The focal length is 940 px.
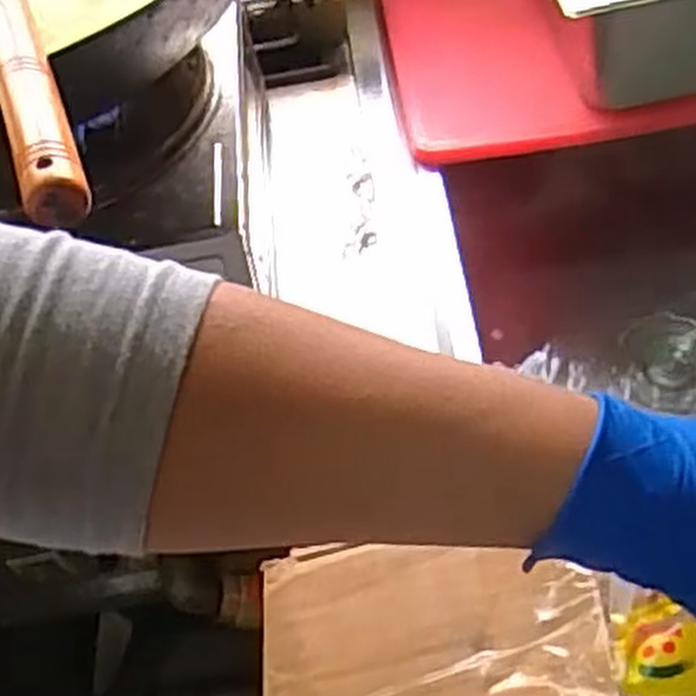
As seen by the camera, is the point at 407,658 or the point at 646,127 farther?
the point at 646,127

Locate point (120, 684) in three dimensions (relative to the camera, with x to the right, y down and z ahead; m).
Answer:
(-0.294, 0.440, 1.288)

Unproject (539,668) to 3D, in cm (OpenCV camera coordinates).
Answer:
(6.7, 11.2, 32.9)

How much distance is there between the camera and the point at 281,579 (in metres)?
0.40

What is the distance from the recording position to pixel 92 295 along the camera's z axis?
26.4 centimetres

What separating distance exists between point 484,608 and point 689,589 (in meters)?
0.11

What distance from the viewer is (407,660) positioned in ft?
1.16

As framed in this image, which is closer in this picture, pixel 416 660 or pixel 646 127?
pixel 416 660

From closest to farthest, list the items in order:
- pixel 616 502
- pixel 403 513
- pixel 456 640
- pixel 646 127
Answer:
pixel 616 502
pixel 403 513
pixel 456 640
pixel 646 127

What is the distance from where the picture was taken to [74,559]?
968 millimetres

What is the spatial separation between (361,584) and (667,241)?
741mm

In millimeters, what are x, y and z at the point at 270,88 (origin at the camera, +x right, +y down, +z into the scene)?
(-79, -271, 980)

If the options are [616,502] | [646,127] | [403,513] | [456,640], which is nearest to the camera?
[616,502]

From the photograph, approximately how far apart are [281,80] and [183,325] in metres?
0.77

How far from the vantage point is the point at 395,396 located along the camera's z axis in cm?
25.6

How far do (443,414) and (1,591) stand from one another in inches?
33.12

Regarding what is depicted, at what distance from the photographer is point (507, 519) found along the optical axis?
0.27 meters

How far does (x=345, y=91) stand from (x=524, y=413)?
0.80 m

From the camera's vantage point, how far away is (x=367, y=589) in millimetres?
381

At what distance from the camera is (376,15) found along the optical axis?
97.5 cm

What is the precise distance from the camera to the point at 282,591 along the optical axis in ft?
1.30

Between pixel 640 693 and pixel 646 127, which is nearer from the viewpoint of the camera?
pixel 640 693
